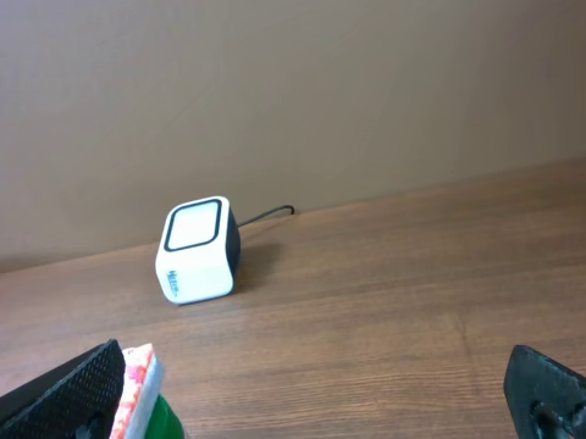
depth of point <482, 159>
In cm, please. Leave out the unit. 57.9
depth from camera for point <139, 112>
In cm, please. Leave out the unit. 61.0
Find the distance between point <324, 31> and the camera. In cm, please. Leave out the unit. 52.7
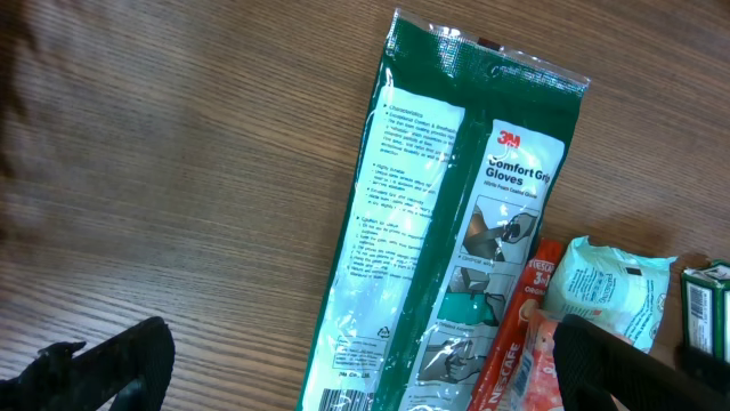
depth of point <655, 135>
In cm, please. Leave out the unit. 26.2
depth from camera for point <456, 164>
In cm, please. Leave out the unit. 22.8
Find the distance between point <598, 161> and the camera. In cm, please. Leave out the unit. 25.9
